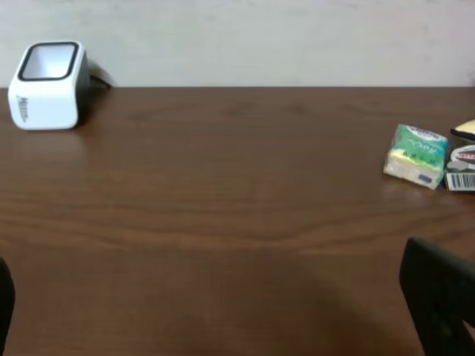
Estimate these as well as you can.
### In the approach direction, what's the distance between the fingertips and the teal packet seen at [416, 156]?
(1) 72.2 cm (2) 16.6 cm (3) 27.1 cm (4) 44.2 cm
3

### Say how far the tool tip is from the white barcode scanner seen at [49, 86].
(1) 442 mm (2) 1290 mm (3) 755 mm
1

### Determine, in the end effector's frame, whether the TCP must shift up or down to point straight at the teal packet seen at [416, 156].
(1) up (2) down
2

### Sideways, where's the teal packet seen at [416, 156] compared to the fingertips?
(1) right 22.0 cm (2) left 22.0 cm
1

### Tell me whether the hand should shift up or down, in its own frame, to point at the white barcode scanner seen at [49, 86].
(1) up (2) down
2

